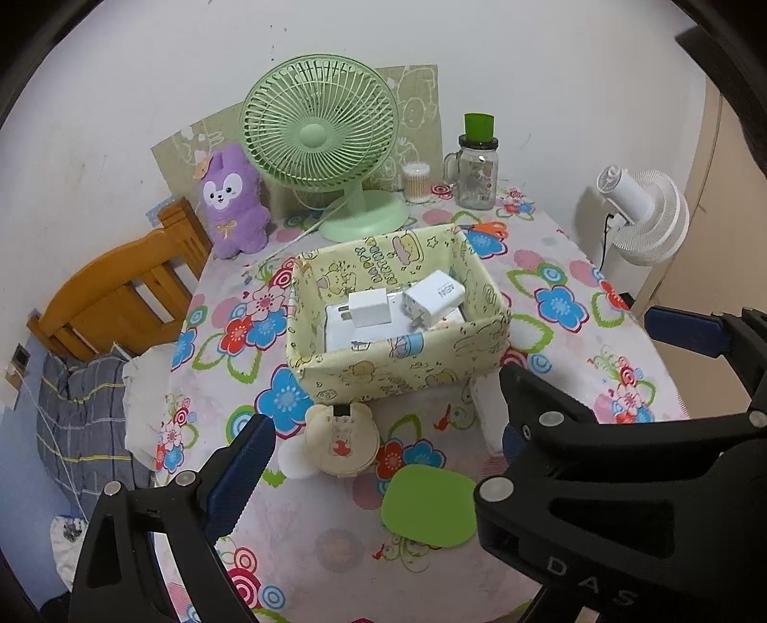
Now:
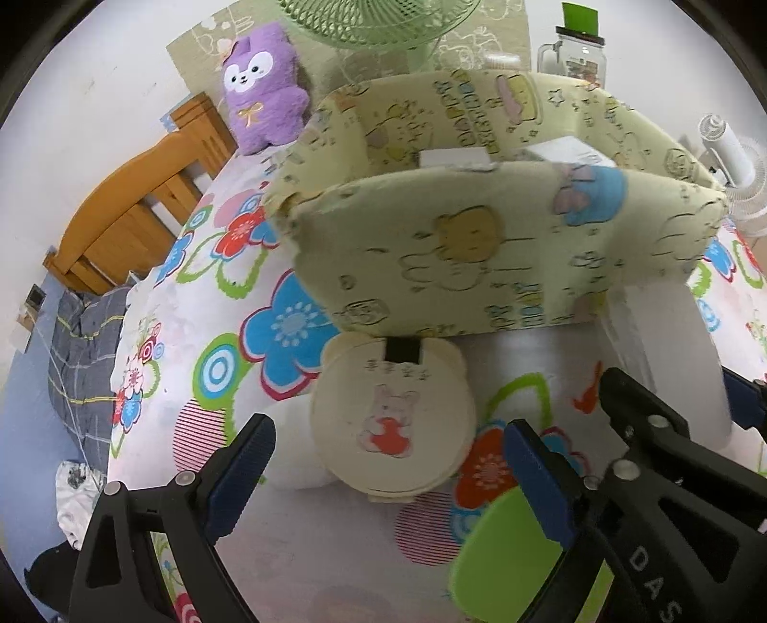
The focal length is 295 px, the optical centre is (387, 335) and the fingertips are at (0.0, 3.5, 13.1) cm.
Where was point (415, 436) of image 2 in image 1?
[352, 447]
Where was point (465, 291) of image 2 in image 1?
[368, 383]
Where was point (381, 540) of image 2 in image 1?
[346, 500]
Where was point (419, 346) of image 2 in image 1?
[349, 407]
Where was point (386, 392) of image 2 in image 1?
[337, 430]
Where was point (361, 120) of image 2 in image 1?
[314, 274]
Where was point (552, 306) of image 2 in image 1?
[412, 382]
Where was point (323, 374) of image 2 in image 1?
[308, 424]
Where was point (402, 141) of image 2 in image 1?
[338, 283]
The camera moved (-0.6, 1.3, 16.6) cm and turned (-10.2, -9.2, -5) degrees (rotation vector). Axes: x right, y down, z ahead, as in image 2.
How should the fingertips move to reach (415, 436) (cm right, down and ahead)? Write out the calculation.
Same point in image 1: (352, 447)
Lens distortion: too large to triangulate
Estimated depth ≈ 11.8 cm
Right of the camera ≈ 1.2 cm
Down from the camera ≈ 4.2 cm
Offset = (right, down, depth) - fingertips = (1.2, 4.2, 11.8) - (0.0, 3.5, 13.1) = (1.2, 0.7, -1.3) cm
Between the fingers? yes
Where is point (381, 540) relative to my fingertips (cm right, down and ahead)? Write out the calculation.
Same point in image 1: (346, 500)
Lens distortion: noticeable, but triangulation still works here
Without the rotation = (346, 500) rotated by (10.2, 9.2, 5) degrees = (384, 433)
Disparity in y = 433 - 540 = -107 px
Pixels from centre = 433 - 335 = 98 px
Depth = (focal length · move down - pixels from centre · move ahead) / disparity = (295 · 1.3 - 98 · 16.6) / (-107) = (383.5 - 1626.8) / (-107) = -1243.3 / (-107) = 11.6 cm
Right of the camera ≈ -0.3 cm
Down from the camera ≈ 9.8 cm
Offset = (right, down, depth) - fingertips = (-0.3, 9.8, 11.6) - (0.0, 3.5, 13.1) = (-0.3, 6.3, -1.5) cm
Between the fingers? no
